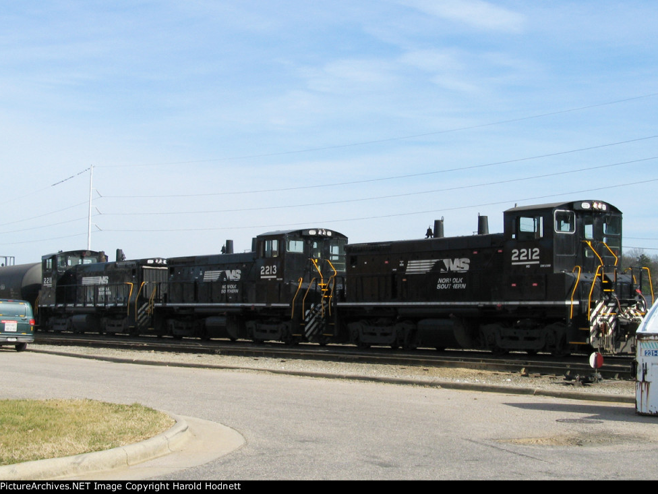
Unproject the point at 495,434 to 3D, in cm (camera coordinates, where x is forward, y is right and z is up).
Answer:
(863, 197, -222)

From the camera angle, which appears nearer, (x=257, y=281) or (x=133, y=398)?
(x=133, y=398)

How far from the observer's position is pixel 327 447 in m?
7.75

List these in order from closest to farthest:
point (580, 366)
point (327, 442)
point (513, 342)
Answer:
point (327, 442), point (580, 366), point (513, 342)

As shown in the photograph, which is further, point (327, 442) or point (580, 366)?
point (580, 366)

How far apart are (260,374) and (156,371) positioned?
8.14 ft

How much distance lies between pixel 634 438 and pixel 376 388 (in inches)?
225

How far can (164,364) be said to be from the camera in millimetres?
18265

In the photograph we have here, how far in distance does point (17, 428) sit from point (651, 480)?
6.49m

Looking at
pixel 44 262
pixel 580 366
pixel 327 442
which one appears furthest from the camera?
pixel 44 262

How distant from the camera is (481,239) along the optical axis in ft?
67.1

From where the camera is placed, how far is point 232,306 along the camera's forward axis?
88.4ft

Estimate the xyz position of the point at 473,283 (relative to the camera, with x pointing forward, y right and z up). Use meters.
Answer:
(20.39, 4.04, -1.01)

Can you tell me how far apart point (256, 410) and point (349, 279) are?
13389mm

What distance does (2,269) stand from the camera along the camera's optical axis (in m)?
41.1

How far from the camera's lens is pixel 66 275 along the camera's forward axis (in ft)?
120

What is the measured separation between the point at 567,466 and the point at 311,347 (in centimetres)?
1798

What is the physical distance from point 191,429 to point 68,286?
29.6 m

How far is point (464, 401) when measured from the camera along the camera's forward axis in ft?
38.1

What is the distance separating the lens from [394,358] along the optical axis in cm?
1832

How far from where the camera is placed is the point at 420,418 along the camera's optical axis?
9816 mm

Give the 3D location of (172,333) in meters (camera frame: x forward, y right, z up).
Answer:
(30.62, -6.56, -3.60)
